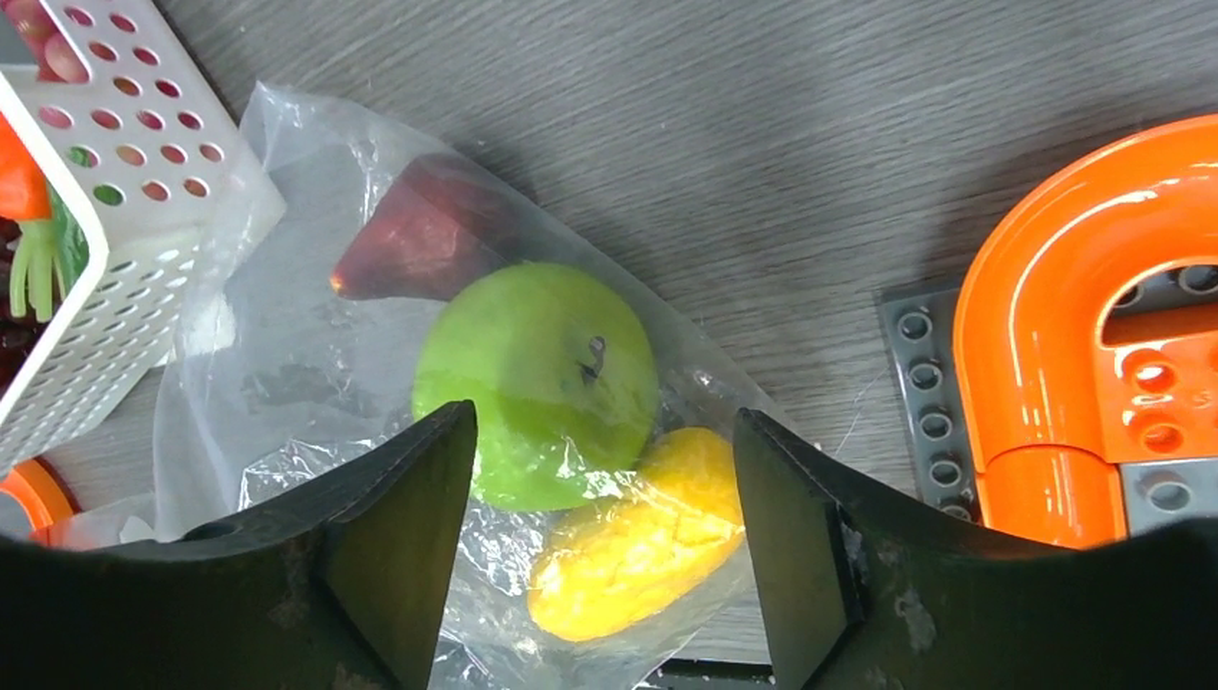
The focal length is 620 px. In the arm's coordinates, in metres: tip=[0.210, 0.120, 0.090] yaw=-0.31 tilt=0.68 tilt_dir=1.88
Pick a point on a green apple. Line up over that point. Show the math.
Green apple: at (535, 348)
Where the gripper would land: (701, 324)
Gap right in the picture ~ -0.032 m
Gap up in the picture ~ 0.004 m
Picture right, in the arm's axes = (cos(yaw), sin(yaw)) = (cos(-0.31), sin(-0.31)) = (0.952, -0.305)
Picture up, in the arm's axes = (-sin(yaw), cos(yaw)) = (0.305, 0.952)
Move = gap right * picture right + gap up * picture up = -0.032 * (0.952, -0.305) + 0.004 * (0.305, 0.952) = (-0.029, 0.014) m
Target = tip + move = (0.210, 0.120) + (-0.029, 0.014) = (0.181, 0.134) m
Length of the move = sqrt((-0.029)**2 + 0.014**2) = 0.032 m
Lined up before moving (within 0.02 m)? 0.032 >= 0.02, so no
